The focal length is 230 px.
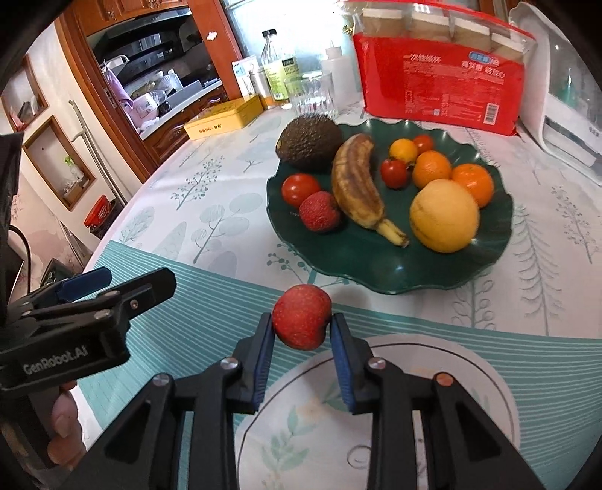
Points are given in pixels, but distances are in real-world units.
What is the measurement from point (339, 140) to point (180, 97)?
5.052ft

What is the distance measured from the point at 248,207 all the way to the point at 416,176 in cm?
17.9

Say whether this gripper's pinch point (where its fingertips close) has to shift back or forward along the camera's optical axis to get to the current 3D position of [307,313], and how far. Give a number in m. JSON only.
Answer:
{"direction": "back", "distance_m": 0.023}

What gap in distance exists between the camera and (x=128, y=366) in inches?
6.57

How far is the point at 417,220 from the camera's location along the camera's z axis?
0.145 m

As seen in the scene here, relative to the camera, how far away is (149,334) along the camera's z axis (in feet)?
0.602

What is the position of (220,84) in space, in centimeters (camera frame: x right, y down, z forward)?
(-61.4, -131.6, 128.5)

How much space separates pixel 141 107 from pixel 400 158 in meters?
1.441

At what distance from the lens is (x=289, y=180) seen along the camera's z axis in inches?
7.84

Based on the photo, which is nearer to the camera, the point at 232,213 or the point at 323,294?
the point at 323,294

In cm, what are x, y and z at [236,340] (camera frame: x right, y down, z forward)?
(-4.9, 6.2, 16.2)

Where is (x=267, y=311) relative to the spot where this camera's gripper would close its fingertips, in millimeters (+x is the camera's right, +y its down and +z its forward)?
(-27, 4, 42)

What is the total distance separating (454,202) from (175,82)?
5.795 feet

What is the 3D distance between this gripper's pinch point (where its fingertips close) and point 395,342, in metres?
0.063

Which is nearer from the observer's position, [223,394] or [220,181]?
[223,394]

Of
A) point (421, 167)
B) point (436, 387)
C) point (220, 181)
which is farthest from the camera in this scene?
point (220, 181)

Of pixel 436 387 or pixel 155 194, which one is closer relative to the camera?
pixel 436 387

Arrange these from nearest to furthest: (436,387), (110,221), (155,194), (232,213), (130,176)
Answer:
(436,387), (232,213), (155,194), (110,221), (130,176)

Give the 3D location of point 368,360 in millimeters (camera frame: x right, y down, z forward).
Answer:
(26, 39, 80)

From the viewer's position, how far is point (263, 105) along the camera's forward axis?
457mm

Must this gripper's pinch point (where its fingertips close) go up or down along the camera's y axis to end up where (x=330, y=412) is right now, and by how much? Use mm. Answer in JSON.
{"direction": "down", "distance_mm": 59}

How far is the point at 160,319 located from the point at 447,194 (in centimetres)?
26.7

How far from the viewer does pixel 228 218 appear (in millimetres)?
246

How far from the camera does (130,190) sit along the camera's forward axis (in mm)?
1134

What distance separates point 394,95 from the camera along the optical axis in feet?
0.862

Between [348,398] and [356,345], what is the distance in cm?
2.6

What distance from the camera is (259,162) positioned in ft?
0.992
